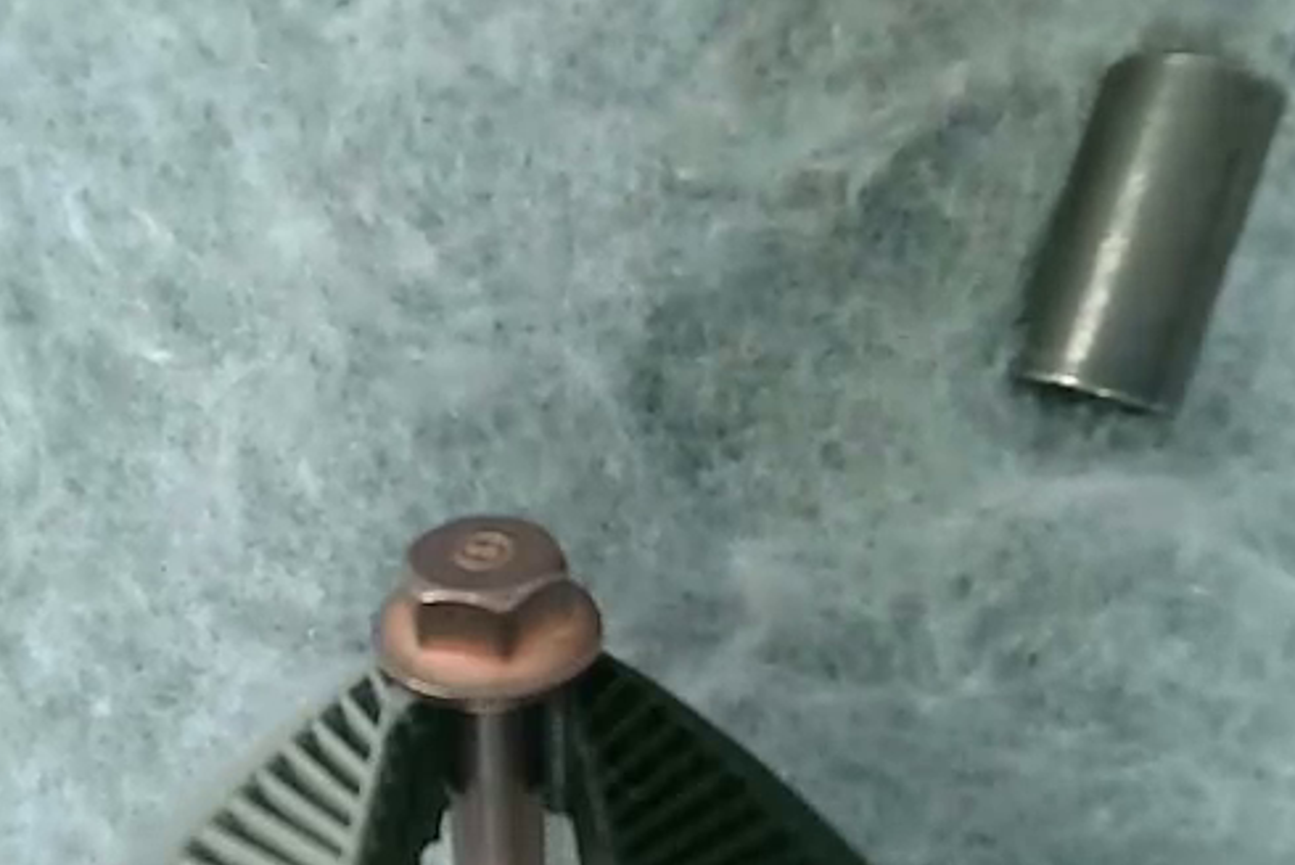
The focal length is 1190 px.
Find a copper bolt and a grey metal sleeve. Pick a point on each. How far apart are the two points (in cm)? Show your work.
Copper bolt: pixel (490, 622), depth: about 10.4 cm
Grey metal sleeve: pixel (1153, 210), depth: about 11.0 cm
Offset in the image plane: about 7.1 cm
Depth offset = 11.0 - 10.4 = 0.6 cm
Total distance = sqrt(offset in the image plane^2 + depth offset^2) = sqrt(7.1^2 + 0.6^2) = 7.1 cm
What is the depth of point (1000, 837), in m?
0.133
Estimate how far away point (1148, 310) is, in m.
0.111
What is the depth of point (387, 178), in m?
0.115
